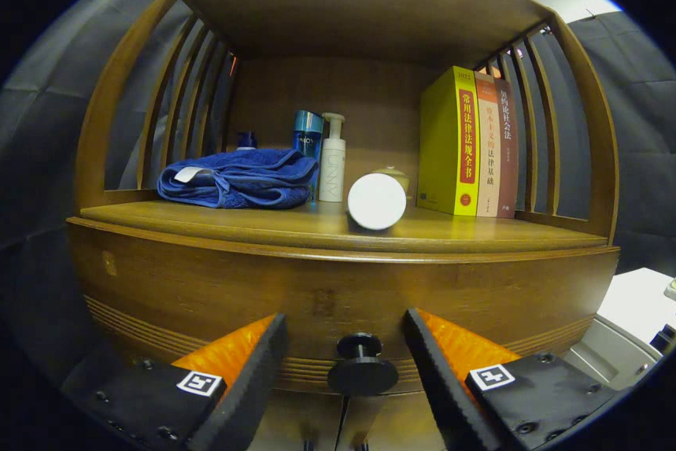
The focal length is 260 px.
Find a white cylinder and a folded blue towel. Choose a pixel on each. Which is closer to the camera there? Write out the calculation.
White cylinder: pixel (377, 201), depth ≈ 17.6 cm
Folded blue towel: pixel (239, 179), depth ≈ 25.8 cm
Compare the depths: 17.6 < 25.8
Closer: white cylinder
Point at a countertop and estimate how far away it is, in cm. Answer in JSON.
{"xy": [275, 226], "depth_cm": 17.5}
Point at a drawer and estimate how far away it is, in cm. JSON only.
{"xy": [338, 292], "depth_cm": 14.9}
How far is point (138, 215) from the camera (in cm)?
16.7
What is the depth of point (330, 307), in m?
0.15
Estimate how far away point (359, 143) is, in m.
0.53
